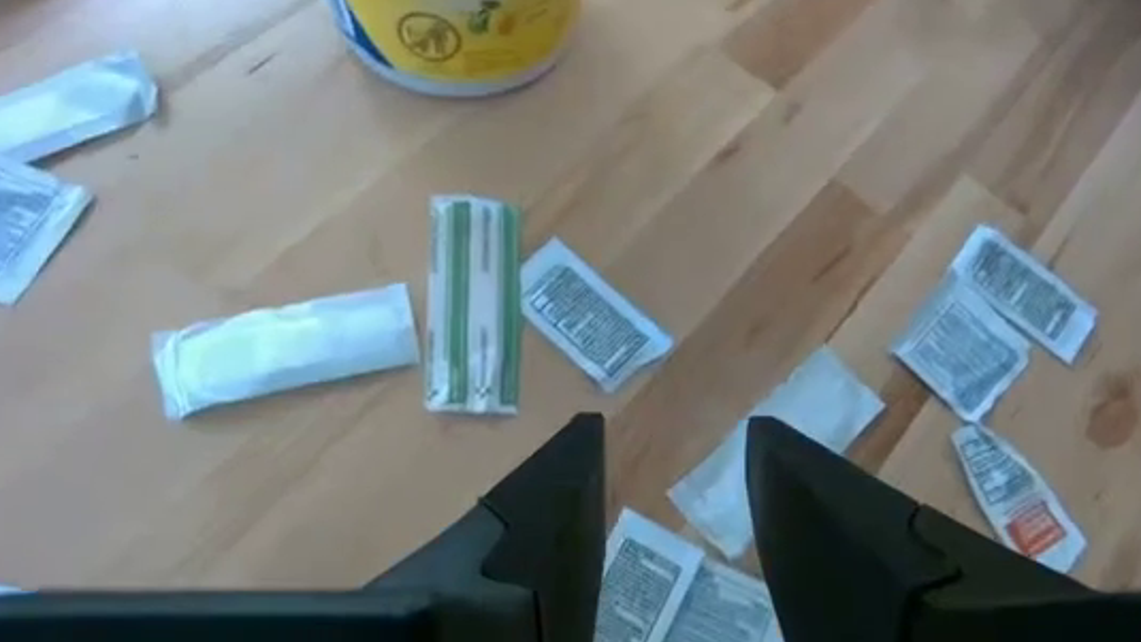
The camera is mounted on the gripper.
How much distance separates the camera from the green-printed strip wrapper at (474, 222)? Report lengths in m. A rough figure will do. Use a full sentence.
Relative to the camera, the green-printed strip wrapper at (474, 222) sits at a depth of 0.28 meters.
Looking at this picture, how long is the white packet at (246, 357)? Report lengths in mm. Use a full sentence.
Based on the photo, the length of the white packet at (246, 357) is estimated at 89 millimeters.
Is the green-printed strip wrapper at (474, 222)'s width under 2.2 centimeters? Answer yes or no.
No.
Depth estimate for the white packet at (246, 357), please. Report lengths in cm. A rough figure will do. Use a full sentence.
The white packet at (246, 357) appears at a camera distance of 25 centimeters.
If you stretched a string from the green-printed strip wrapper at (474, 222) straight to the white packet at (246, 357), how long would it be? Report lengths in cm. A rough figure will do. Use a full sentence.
The vector from the green-printed strip wrapper at (474, 222) to the white packet at (246, 357) has a length of 10 centimeters.
